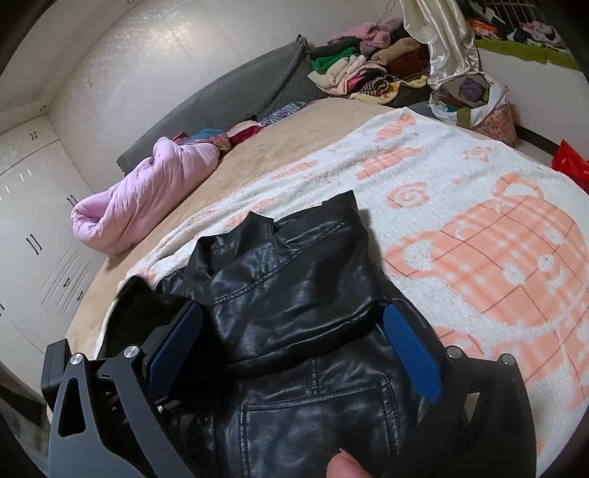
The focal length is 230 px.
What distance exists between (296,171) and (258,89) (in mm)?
1558

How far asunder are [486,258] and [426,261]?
2.69 inches

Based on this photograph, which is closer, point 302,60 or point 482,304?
point 482,304

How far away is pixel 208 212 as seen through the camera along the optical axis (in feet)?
1.993

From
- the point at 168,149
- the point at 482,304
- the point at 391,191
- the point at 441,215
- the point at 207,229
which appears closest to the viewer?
the point at 482,304

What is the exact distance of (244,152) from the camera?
3.790ft

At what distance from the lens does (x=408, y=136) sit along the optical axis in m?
0.418

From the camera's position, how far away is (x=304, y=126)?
37.83 inches

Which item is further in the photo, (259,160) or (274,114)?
(274,114)

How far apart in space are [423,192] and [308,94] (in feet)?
5.802

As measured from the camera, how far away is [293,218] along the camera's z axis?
37.1 centimetres

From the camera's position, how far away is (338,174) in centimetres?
43.0

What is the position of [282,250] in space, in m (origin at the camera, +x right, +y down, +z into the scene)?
(-0.012, 0.011, 0.282)

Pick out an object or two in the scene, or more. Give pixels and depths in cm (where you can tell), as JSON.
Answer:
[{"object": "grey headboard cushion", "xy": [239, 92], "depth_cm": 160.1}, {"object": "black leather jacket", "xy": [295, 276], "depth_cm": 23.7}, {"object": "white-and-orange blanket", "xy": [479, 239], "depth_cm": 18.3}, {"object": "stuffed bag", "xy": [475, 99]}, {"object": "rolled pink quilt", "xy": [147, 199], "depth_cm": 88.6}]

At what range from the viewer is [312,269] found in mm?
232

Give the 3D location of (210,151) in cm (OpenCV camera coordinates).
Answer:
(-49.7, -54.4, 122.5)

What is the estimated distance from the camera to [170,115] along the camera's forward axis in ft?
5.487

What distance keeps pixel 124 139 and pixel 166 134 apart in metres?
0.640
